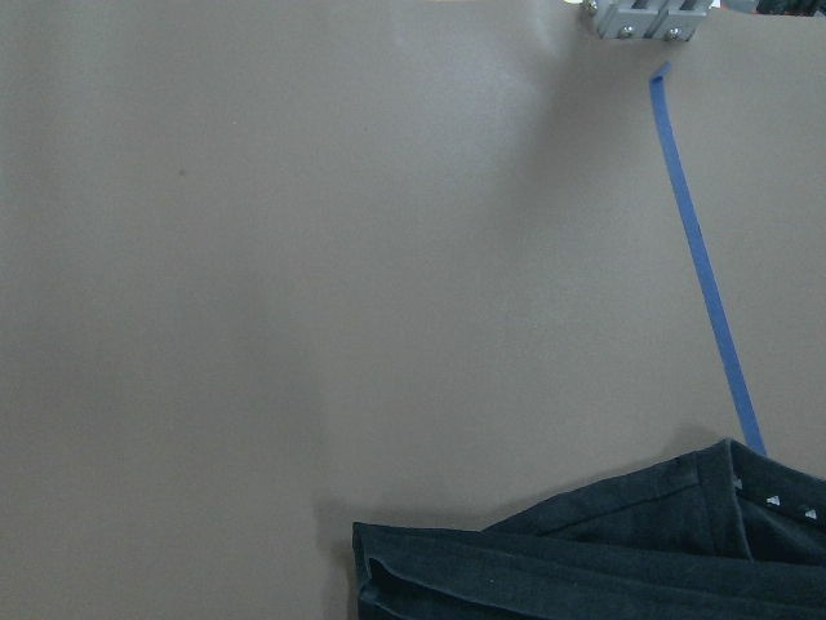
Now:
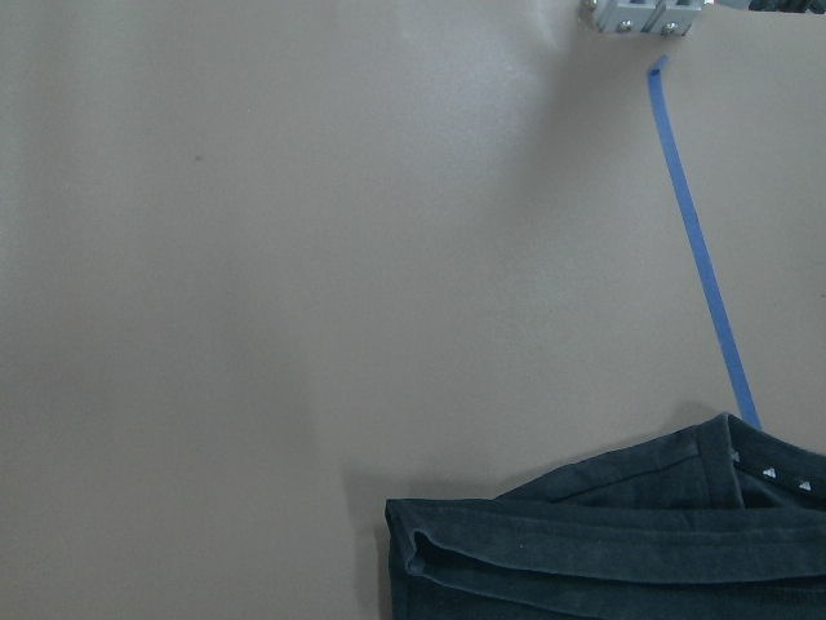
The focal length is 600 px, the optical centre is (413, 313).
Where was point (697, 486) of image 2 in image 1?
[698, 515]
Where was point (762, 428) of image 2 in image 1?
[766, 453]
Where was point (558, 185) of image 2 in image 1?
[555, 198]
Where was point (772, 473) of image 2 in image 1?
[776, 501]
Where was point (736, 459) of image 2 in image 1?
[738, 486]
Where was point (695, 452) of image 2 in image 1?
[695, 481]
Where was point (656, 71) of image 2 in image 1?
[658, 78]
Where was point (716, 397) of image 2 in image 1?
[719, 420]
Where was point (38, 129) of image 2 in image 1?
[16, 144]
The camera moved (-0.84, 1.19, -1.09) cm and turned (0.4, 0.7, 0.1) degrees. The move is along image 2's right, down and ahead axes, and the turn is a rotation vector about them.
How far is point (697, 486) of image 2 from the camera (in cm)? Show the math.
In image 1: (698, 515)
Lens distortion: small
Corrected for the turn = (698, 515) rotated by (-0.4, -0.7, -0.1) degrees = (690, 518)
Parallax in y = 518 - 486 = 32 px
Pixels from centre = 518 - 313 = 205 px
Depth = (focal length · move down - pixels from centre · move ahead) / parallax = (600 · 1.19 - 205 · (-1.09)) / 32 = (714 - (-223.45)) / 32 = 937.45 / 32 = 29.3 cm
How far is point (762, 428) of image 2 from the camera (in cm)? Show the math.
In image 1: (766, 453)
Lens distortion: small
Corrected for the turn = (766, 453) rotated by (-0.4, -0.7, -0.1) degrees = (757, 456)
Parallax in y = 456 - 428 = 28 px
Pixels from centre = 456 - 313 = 143 px
Depth = (focal length · move down - pixels from centre · move ahead) / parallax = (600 · 1.19 - 143 · (-1.09)) / 28 = (714 - (-155.87)) / 28 = 869.87 / 28 = 31.1 cm
